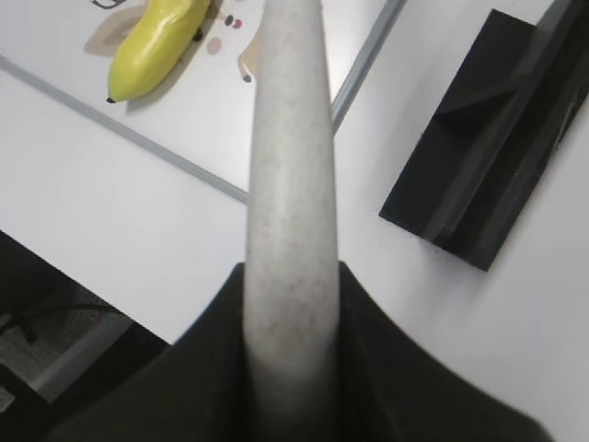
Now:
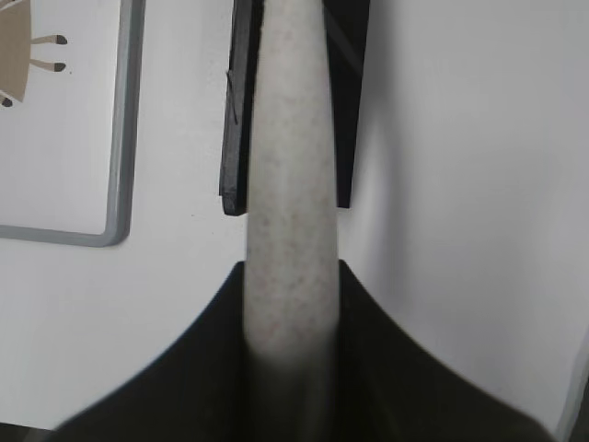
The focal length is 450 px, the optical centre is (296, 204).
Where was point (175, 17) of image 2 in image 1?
[404, 62]
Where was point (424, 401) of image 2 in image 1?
on the gripper
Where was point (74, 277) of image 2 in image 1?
[237, 231]
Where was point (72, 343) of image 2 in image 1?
[213, 281]
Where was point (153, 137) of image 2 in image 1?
[345, 148]
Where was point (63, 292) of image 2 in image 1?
[224, 239]
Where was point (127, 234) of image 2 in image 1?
hidden
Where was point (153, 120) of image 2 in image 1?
[351, 135]
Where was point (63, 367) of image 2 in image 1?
[199, 297]
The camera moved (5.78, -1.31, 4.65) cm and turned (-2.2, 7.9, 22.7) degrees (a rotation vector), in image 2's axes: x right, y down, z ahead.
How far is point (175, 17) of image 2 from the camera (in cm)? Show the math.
Match in image 1: (404, 62)
Lens distortion: small
Without the rotation = (404, 62) rotated by (2.2, -7.9, -22.7) degrees = (277, 27)
Disparity in x = 277 − 175 = 102 px
Pixels from centre = 277 − 296 = -19 px
Depth = (focal length × move right − pixels from centre × move ahead) / disparity = (450 × 5.78 − (-19) × 4.65) / 102 = (2601 − (-88.35)) / 102 = 2689.35 / 102 = 26.4 cm
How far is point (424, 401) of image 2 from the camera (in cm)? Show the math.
Match in image 1: it moves with the camera, so can't triangulate
Estimated depth ≈ 6.3 cm
